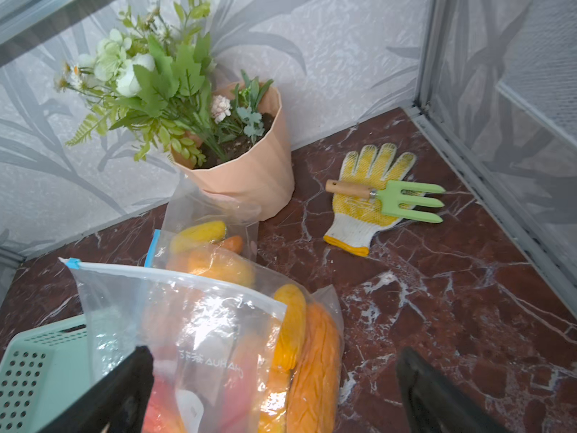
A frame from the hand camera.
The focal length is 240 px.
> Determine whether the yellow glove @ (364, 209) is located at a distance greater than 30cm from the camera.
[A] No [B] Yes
[B] Yes
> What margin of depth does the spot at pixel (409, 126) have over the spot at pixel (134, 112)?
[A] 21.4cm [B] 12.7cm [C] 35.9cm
[A] 21.4cm
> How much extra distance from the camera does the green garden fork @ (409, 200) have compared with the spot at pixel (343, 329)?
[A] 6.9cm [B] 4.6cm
[A] 6.9cm
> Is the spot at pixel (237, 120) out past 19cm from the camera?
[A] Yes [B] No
[A] Yes
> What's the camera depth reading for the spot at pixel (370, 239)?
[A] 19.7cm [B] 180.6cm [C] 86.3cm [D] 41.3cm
[D] 41.3cm
